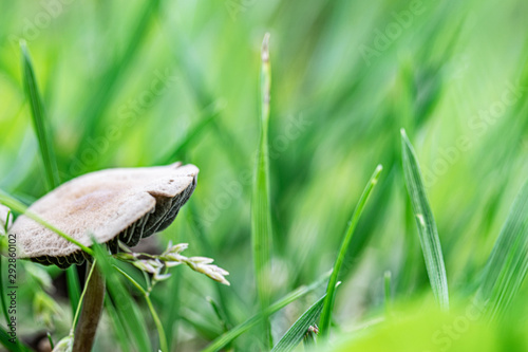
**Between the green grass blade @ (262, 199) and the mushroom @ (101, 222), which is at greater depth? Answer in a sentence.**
Given the green grass blade @ (262, 199) and the mushroom @ (101, 222), the farther one from the lens is the green grass blade.

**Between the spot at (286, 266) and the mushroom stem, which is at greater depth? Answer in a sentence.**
Given the spot at (286, 266) and the mushroom stem, the farther one from the lens is the spot at (286, 266).

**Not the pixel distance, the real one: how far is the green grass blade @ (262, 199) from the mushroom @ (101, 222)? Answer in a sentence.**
Measured point to point, the green grass blade @ (262, 199) and the mushroom @ (101, 222) are 1.2 inches apart.

